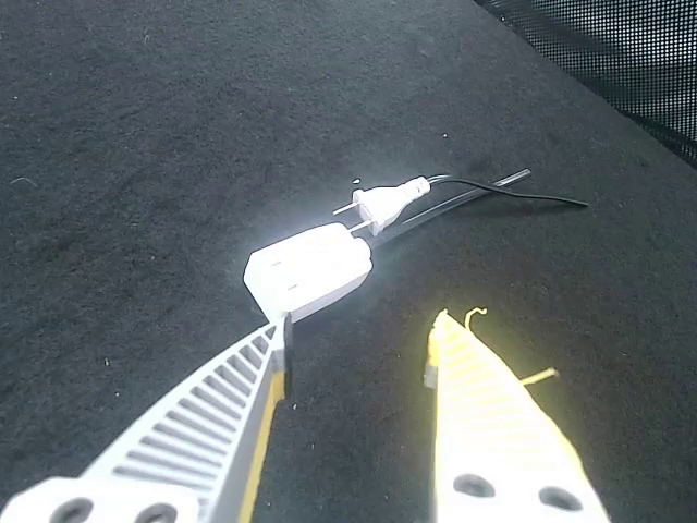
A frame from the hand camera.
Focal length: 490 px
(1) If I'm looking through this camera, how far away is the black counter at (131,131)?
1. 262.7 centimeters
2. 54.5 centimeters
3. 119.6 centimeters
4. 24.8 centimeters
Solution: 4. 24.8 centimeters
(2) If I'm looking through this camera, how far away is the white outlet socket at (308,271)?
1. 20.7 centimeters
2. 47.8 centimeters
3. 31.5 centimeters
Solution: 1. 20.7 centimeters
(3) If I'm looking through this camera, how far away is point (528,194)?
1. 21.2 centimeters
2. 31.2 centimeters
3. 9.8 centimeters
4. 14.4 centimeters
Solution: 2. 31.2 centimeters
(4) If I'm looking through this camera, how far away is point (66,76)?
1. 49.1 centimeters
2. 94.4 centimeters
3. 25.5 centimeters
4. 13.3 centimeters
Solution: 3. 25.5 centimeters
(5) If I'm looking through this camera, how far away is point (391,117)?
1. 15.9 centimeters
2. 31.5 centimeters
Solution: 2. 31.5 centimeters
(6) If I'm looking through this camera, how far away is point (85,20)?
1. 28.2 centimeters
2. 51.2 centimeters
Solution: 1. 28.2 centimeters
